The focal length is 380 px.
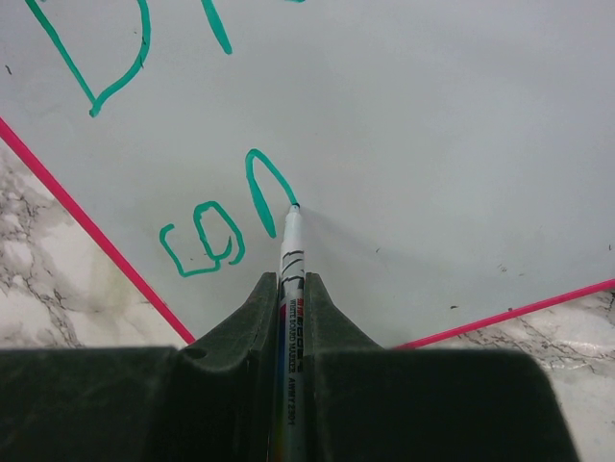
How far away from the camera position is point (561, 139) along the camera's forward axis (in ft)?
0.581

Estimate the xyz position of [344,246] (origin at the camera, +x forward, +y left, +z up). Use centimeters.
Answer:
(20.4, -1.9, -0.7)

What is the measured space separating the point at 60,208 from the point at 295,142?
31.5 centimetres

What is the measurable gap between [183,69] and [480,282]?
7.64 inches

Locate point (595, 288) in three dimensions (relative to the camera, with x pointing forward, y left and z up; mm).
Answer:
(231, -177, -34)

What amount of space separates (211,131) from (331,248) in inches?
3.36

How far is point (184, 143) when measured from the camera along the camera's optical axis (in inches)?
6.60

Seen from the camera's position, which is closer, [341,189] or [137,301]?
[341,189]

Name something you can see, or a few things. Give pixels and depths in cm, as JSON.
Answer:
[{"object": "whiteboard marker", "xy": [291, 259], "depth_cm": 14.7}]

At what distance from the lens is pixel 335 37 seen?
14.8 centimetres

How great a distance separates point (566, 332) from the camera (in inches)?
9.78

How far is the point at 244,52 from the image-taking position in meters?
0.149

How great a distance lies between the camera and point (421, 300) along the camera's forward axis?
0.750 ft

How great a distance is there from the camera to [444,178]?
18.5 centimetres

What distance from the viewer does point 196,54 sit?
0.486ft

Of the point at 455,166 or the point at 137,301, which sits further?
the point at 137,301

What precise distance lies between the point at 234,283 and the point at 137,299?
16.4 cm

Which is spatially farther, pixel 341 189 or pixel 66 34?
pixel 341 189
